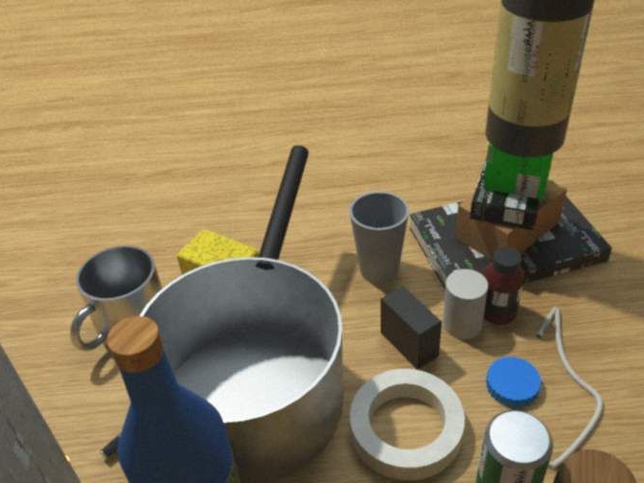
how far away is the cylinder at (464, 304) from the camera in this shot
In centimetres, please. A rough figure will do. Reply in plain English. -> It's 75 cm away.
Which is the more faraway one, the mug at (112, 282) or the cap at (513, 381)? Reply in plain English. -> The mug, I'd say.
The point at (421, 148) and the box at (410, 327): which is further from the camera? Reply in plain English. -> The point at (421, 148), it's more distant.
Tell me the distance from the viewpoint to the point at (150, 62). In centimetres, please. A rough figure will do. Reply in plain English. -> 131 cm or so.
